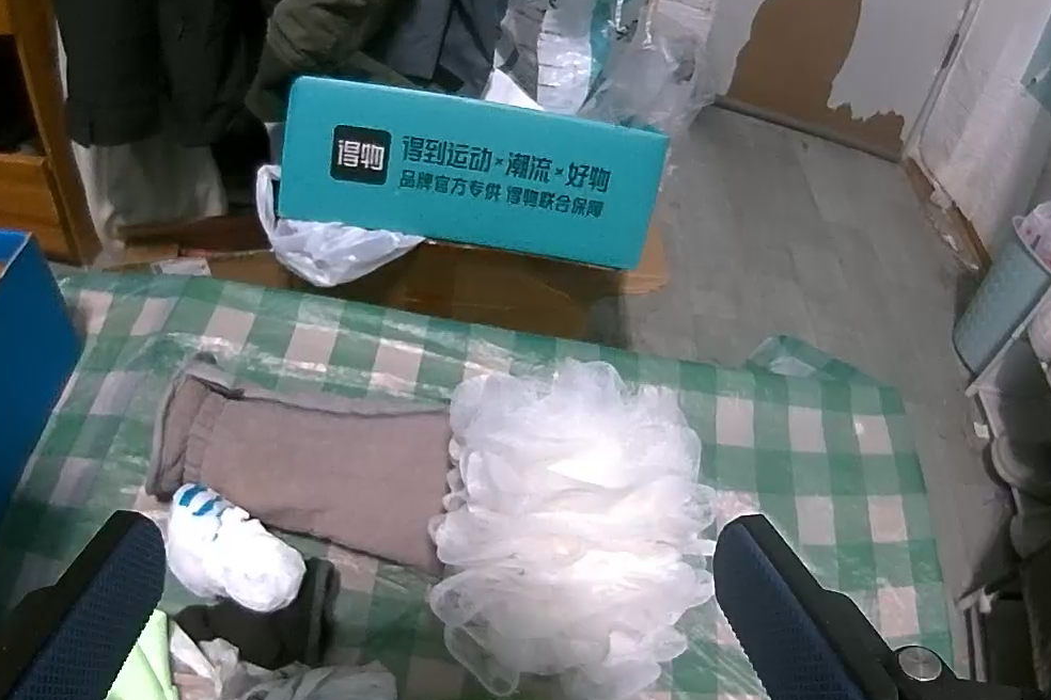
Which way does the grey sock at (309,459) slide in the picture if it's pulled away from the teal shoebox, right or left?
left
Would you be wrong to say the grey sock at (309,459) is in neither the centre nor the left of the picture?
yes
If you reflected this image in a mirror held along its bottom edge, would the reflection show the teal shoebox to the left or right of the dark sock at (277,624)?
right
Suppose you list the objects from nearest to farthest relative to the camera. Is the dark sock at (277,624) listed earlier than the teal shoebox?
yes
